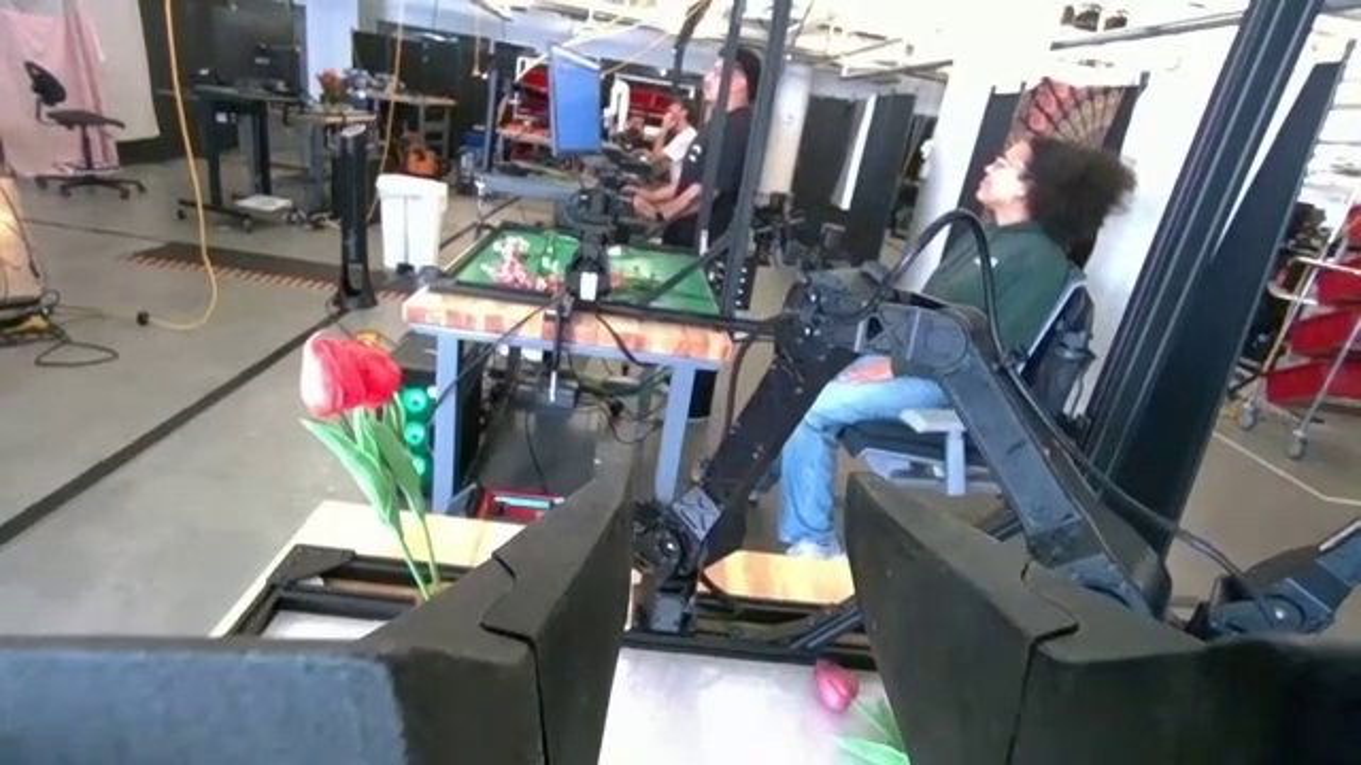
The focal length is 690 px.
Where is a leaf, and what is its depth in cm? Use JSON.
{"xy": [366, 470], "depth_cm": 43.8}
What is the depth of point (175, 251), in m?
4.27
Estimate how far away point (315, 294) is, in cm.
399.6
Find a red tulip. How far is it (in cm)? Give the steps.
Location: (351, 375)
Opposite edges: (300, 377), (400, 377)
Size in the image = 400 - 300 = 100 px
Real size ≈ 5.8 cm
Distance = focal length · real size / size in the image = 690 · 5.8 / 100 = 40.0 cm
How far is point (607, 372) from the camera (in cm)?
284.9
